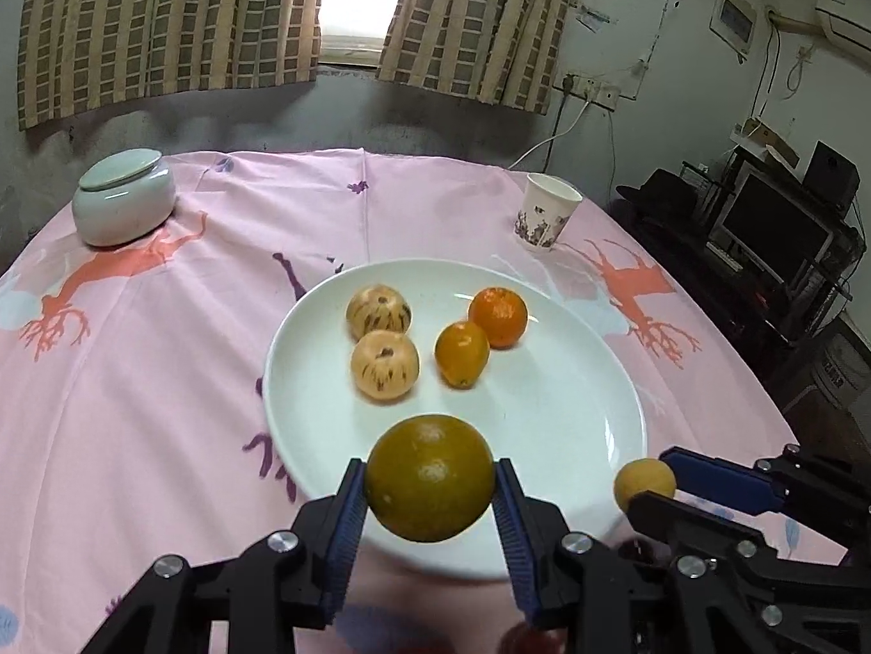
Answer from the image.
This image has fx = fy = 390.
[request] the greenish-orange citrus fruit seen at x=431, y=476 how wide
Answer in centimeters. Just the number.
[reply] 3.7
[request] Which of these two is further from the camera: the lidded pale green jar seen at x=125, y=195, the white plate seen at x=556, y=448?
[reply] lidded pale green jar
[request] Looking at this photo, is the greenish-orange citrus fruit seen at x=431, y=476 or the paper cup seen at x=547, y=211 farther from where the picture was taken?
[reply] paper cup
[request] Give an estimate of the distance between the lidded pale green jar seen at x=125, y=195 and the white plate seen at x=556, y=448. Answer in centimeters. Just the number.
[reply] 47.1
